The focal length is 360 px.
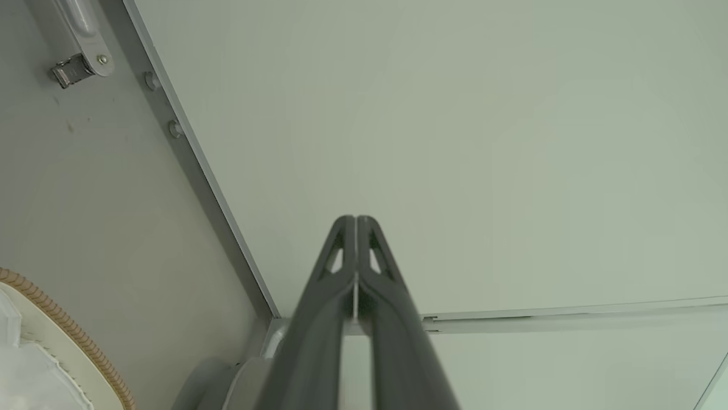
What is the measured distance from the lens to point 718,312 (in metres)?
0.830

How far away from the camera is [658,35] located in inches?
20.45

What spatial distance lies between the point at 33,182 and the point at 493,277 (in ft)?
2.845

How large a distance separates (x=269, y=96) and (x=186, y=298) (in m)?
0.454

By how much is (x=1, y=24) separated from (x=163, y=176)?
1.119 ft

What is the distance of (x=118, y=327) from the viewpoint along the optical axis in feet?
1.849

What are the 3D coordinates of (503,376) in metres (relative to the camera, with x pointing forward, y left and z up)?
(1.032, -0.403, -0.492)

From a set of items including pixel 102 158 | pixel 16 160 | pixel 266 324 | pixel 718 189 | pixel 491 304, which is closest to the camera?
pixel 16 160

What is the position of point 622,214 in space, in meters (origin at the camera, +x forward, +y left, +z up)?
(0.709, -0.505, -0.019)

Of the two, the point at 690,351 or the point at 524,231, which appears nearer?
the point at 524,231

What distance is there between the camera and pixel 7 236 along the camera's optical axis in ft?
1.362

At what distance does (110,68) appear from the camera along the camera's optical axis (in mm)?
518

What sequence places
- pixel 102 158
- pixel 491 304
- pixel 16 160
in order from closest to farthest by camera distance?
1. pixel 16 160
2. pixel 102 158
3. pixel 491 304

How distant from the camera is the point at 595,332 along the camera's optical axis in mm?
904

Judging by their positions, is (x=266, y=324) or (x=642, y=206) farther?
(x=266, y=324)

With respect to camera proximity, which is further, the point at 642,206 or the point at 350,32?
the point at 642,206

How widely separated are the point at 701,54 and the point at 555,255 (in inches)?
16.86

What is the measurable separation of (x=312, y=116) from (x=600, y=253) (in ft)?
2.170

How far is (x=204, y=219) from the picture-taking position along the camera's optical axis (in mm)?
820

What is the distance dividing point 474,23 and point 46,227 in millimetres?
686

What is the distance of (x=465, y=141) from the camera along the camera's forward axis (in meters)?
0.653

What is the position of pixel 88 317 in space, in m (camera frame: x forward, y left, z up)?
(0.513, 0.420, -0.172)

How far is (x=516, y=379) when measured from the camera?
1.037 metres
